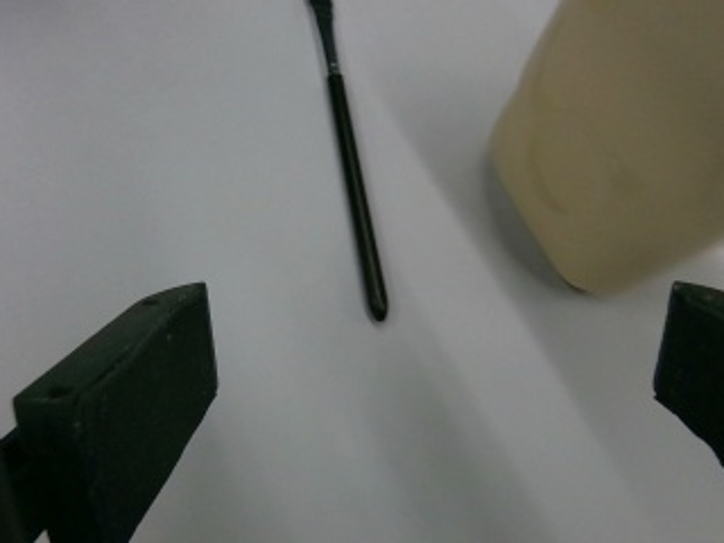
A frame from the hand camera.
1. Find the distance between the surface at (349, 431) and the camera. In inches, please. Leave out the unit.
6.0
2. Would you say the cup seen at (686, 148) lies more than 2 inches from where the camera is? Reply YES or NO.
YES
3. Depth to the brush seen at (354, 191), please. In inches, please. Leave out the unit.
7.2
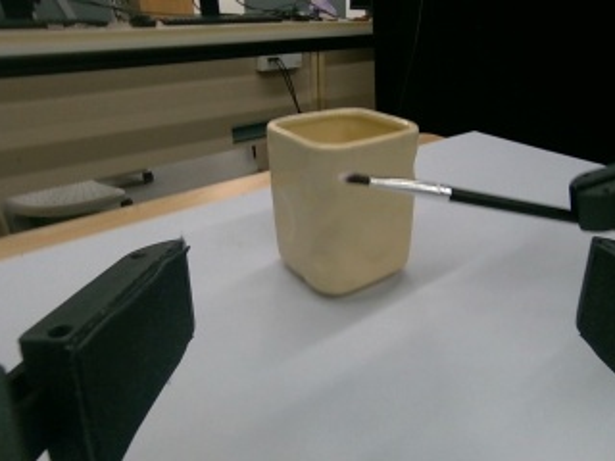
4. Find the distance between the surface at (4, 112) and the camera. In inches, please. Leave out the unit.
46.3
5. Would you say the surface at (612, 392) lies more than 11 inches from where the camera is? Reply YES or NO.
NO
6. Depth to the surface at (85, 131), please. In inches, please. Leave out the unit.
50.9
